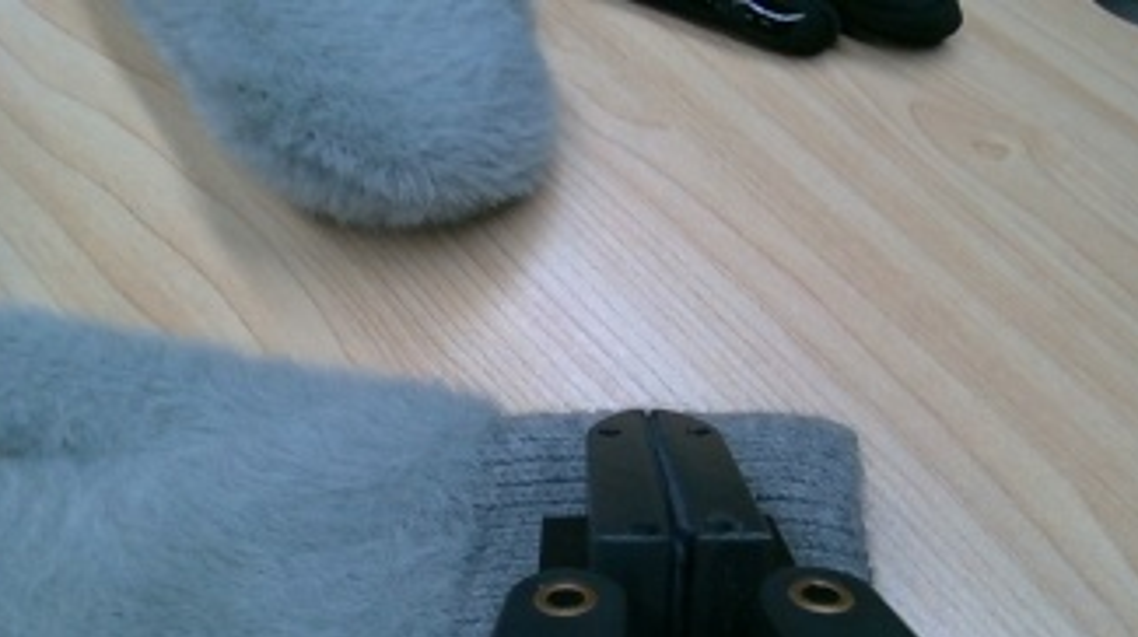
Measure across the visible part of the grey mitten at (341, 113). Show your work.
Physical span: about 8.0 cm
Edge pixels: (201, 113), (551, 113)
Apparent span = 551 - 201 = 350 px
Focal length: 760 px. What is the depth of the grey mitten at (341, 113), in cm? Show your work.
Distance from the camera = focal length * physical span / apparent span = 760 * 8.0 / 350 = 17.4 cm
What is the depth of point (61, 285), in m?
0.171
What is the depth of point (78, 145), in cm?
19.1
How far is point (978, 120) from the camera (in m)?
0.201
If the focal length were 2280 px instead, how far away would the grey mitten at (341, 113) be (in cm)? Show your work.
Distance from the camera = focal length * physical span / apparent span = 2280 * 8.0 / 350 = 52.1 cm
